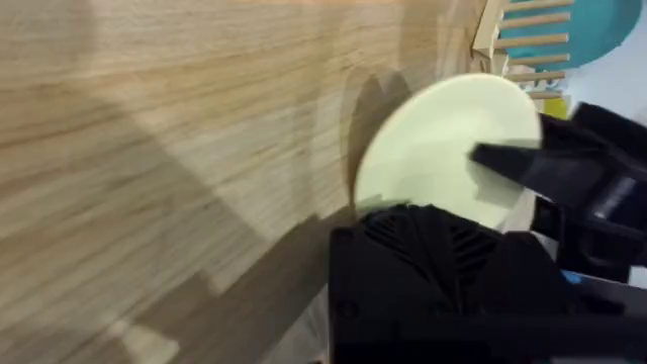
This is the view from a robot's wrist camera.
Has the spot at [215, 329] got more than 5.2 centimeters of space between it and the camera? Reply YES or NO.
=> YES
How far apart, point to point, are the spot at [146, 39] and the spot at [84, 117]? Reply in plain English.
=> It comes to 2.6 centimeters.
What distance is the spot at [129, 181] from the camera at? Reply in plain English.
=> The depth is 9.6 centimeters.
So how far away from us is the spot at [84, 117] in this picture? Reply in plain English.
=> It's about 8.6 centimeters away.
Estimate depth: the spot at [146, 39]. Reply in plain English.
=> 9.5 centimeters.
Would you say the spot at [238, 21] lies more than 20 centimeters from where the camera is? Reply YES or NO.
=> NO
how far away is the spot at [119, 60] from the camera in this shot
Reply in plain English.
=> I'd say 9.0 centimeters.
